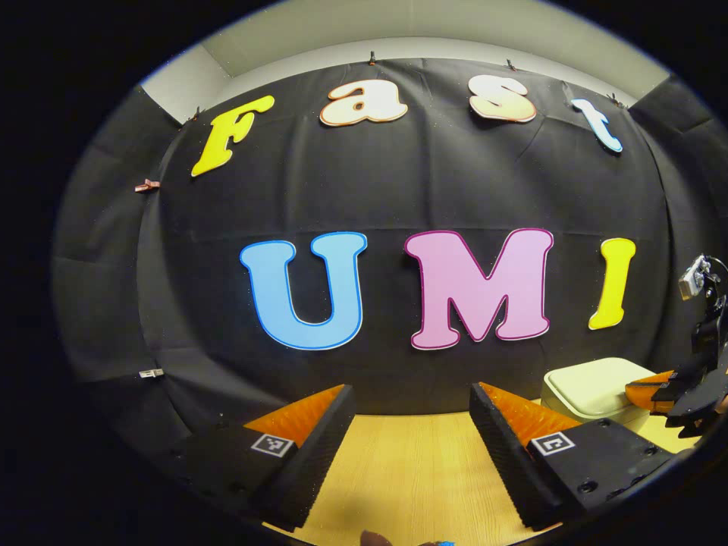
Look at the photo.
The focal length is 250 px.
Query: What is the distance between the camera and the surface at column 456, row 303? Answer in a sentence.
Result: The distance from the camera to the surface at column 456, row 303 comes out to 20 inches.
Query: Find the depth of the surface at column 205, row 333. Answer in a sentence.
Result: From the viewpoint of this photo, the surface at column 205, row 333 is 24 inches away.
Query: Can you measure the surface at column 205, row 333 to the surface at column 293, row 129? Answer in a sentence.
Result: Taking depth into account, the surface at column 205, row 333 and the surface at column 293, row 129 are 28 inches apart.
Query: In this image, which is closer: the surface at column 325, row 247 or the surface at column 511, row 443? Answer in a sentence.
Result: Weighing the surface at column 325, row 247 against the surface at column 511, row 443 for camera distance, the nearer is the surface at column 511, row 443.
